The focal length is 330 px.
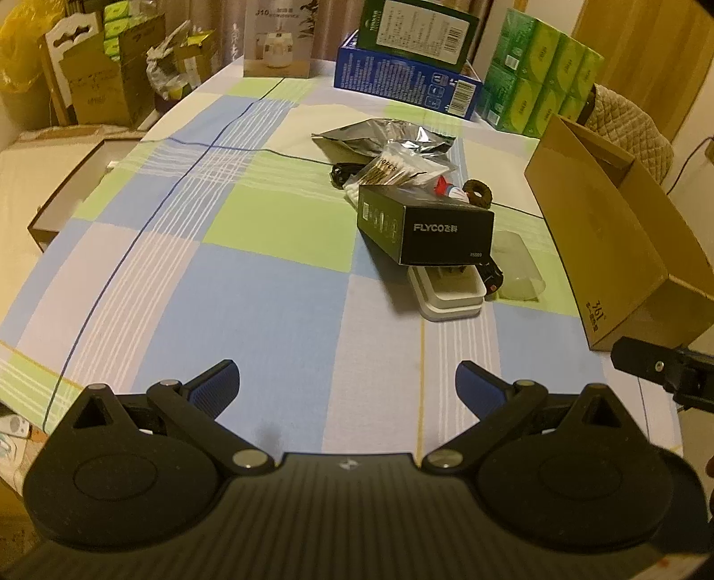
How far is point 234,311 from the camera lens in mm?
263

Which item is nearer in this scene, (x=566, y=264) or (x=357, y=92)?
(x=566, y=264)

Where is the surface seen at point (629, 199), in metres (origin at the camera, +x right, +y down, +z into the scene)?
(0.513, -0.153, 0.432)

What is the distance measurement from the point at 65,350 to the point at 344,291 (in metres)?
0.261

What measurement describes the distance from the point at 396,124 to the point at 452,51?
0.786ft

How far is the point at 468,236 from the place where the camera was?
238 mm

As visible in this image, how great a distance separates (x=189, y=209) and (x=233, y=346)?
0.173 m

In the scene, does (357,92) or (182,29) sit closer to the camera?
(357,92)

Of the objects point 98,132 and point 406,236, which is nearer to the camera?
point 406,236

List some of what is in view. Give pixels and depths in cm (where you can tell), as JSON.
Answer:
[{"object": "open cardboard box", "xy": [612, 237], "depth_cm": 27.4}, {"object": "silver foil bag", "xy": [384, 136], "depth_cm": 41.7}, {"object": "tray", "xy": [67, 195]}, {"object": "white case", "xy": [450, 295], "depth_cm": 27.4}, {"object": "black FLYCO box", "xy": [435, 225], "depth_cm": 23.0}]

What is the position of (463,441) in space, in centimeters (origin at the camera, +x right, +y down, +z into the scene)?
(2.6, 3.6, 6.5)

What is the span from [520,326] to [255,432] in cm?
25.9

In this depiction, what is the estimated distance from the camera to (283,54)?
52.5 centimetres

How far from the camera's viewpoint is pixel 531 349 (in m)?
0.285

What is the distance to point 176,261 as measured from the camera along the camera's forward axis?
0.282m

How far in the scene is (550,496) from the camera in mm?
43

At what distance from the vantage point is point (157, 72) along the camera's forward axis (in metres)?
0.832

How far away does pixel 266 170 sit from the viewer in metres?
0.382
